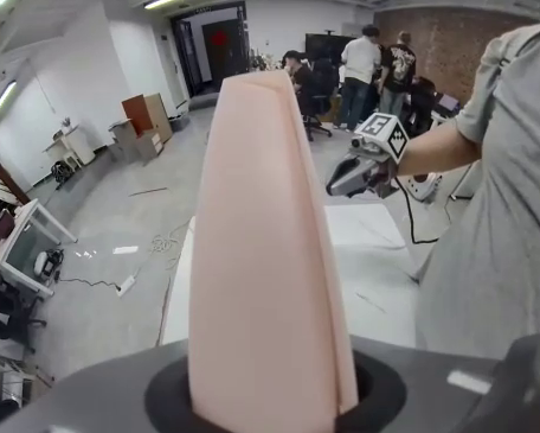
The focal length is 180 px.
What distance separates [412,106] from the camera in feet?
6.446

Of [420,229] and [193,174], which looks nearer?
[420,229]

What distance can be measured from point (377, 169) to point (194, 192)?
1960mm

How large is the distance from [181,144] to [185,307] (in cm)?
333.3

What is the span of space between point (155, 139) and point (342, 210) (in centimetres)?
345.9

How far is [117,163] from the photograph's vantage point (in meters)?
2.911

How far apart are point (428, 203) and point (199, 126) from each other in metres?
4.147

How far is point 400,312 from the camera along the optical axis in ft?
1.137

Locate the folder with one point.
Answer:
(264, 262)

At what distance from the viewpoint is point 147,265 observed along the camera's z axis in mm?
1323

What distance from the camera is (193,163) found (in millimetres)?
2436

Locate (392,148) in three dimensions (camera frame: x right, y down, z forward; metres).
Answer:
(0.224, -0.130, 0.288)

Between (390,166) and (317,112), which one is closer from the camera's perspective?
(390,166)

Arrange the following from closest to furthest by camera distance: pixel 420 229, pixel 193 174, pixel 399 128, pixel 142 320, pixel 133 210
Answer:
pixel 399 128 < pixel 142 320 < pixel 420 229 < pixel 133 210 < pixel 193 174

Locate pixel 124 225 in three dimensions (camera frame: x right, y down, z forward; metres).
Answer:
(-1.633, 0.062, 1.683)

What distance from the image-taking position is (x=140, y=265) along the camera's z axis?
1328mm

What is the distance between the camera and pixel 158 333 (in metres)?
0.937

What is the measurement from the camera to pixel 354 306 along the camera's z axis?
1.243 ft
